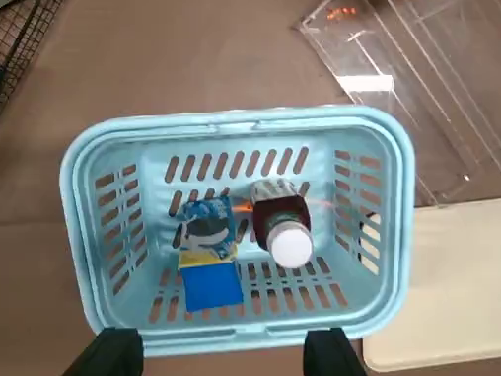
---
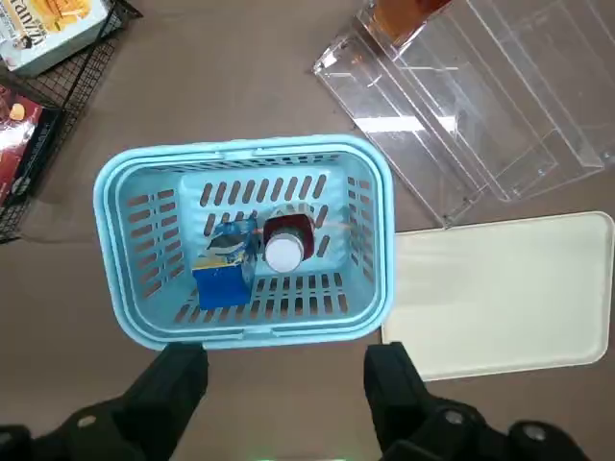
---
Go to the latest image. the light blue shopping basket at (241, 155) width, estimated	13 inches
